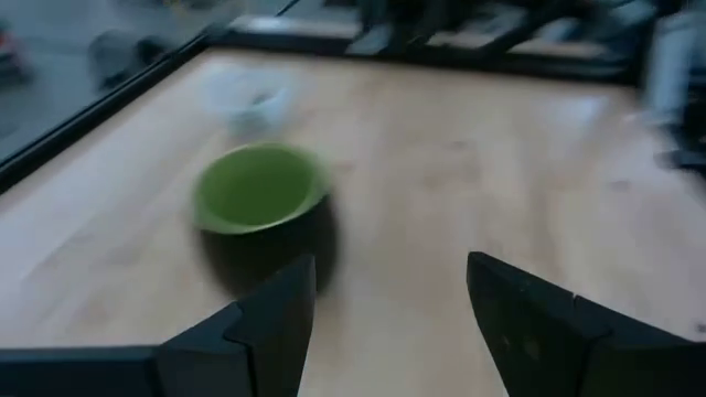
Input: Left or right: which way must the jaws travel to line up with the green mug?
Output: It's left for the green mug.
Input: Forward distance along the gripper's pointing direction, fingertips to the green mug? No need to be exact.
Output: Roughly 155 mm.
